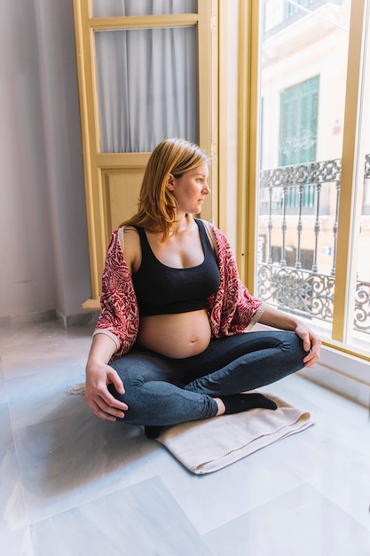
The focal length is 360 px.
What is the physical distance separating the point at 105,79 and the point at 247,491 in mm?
1915

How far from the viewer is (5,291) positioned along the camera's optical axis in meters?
2.27

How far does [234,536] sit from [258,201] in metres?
1.58

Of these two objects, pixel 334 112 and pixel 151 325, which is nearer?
pixel 151 325

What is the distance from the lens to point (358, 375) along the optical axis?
1316mm

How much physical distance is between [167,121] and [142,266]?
1.06 m

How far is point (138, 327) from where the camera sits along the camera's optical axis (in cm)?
120

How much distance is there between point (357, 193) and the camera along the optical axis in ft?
4.60

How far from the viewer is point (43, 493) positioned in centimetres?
88

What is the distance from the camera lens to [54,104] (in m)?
2.02

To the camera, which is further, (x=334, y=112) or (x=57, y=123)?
(x=57, y=123)

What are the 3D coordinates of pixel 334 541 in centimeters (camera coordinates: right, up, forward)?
(31, -54, 73)

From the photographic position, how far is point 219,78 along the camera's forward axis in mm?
1808

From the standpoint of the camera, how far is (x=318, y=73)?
182cm

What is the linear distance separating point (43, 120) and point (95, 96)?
516mm

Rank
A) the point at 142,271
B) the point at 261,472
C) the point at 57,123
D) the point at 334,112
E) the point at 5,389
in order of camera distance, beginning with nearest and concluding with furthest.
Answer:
the point at 261,472
the point at 142,271
the point at 5,389
the point at 334,112
the point at 57,123

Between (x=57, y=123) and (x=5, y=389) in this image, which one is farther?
(x=57, y=123)

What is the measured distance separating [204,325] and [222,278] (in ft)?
0.59

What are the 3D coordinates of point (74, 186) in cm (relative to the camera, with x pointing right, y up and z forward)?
(-67, 55, 213)

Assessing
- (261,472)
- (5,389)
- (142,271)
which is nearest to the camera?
(261,472)

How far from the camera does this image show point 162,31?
1.78m

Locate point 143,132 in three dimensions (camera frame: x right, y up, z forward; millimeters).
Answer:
(-222, 772, 1890)

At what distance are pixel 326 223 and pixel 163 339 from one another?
1166 millimetres
